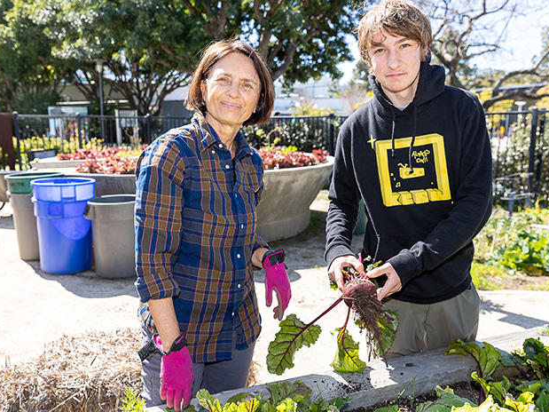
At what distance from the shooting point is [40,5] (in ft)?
69.9

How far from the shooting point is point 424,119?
1.85 metres

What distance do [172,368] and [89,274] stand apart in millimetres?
4389

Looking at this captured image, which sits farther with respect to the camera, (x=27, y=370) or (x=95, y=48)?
(x=95, y=48)

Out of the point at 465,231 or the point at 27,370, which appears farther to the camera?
the point at 27,370

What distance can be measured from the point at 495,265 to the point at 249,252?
185 inches

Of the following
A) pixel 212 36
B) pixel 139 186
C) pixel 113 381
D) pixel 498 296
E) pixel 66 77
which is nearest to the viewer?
pixel 139 186

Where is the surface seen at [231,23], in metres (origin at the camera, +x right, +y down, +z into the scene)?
(-1.53, -6.41, 16.82)

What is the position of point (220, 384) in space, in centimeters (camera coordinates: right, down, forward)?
(-21, 70, 188)

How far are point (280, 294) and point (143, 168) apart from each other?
29.3 inches

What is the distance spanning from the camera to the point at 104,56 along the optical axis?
21616mm

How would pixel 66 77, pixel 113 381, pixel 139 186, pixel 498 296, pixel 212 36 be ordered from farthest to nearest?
pixel 66 77 → pixel 212 36 → pixel 498 296 → pixel 113 381 → pixel 139 186

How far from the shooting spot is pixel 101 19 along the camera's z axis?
15592 millimetres

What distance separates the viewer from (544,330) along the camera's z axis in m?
1.95

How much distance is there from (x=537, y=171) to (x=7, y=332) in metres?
9.89

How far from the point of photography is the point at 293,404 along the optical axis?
4.44 ft

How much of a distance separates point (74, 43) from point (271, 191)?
58.5ft

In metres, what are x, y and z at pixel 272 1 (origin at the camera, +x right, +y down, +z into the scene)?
(-0.06, -6.45, 15.09)

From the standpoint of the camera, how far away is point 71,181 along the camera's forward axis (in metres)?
5.62

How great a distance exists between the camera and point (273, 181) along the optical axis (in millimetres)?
6570

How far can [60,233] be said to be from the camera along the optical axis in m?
5.33

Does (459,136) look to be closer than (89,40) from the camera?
Yes

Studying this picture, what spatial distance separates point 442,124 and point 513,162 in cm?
968
